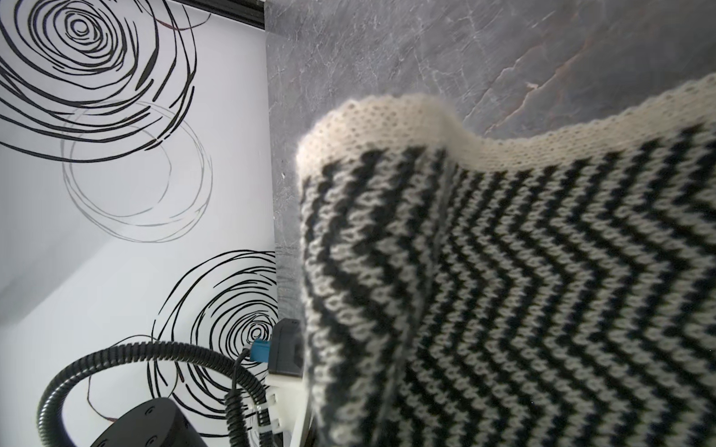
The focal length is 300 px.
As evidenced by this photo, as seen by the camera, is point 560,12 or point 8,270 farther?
point 8,270

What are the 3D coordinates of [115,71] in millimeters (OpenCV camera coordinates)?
(-363, -211, 458)

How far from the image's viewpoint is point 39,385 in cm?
40.2

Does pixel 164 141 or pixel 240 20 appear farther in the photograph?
pixel 240 20

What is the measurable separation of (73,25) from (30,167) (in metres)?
0.196

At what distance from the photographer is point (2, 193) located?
0.387 meters

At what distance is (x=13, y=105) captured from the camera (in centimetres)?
39.5

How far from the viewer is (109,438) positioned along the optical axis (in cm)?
16.4

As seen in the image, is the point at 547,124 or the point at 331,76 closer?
the point at 547,124

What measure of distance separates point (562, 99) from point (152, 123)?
545 mm

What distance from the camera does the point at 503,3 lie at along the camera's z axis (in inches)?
7.33

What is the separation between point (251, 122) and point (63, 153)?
0.892 ft

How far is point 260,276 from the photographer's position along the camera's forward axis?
1.871ft

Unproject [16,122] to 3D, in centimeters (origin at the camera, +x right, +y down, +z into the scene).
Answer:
(-44.8, -12.4, 39.7)

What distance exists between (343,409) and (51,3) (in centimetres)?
62.9

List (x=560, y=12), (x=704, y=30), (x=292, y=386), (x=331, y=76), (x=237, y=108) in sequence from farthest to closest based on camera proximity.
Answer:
1. (x=237, y=108)
2. (x=331, y=76)
3. (x=292, y=386)
4. (x=560, y=12)
5. (x=704, y=30)

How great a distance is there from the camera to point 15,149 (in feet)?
1.298

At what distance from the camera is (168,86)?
19.52 inches

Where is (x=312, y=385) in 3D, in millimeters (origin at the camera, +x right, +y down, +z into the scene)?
(-12, 39, 75)

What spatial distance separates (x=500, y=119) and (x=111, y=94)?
540 millimetres

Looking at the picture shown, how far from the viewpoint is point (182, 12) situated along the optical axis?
1.669ft

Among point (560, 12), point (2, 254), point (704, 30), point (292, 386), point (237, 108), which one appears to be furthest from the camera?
point (237, 108)

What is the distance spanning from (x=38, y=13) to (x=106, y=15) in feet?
0.246
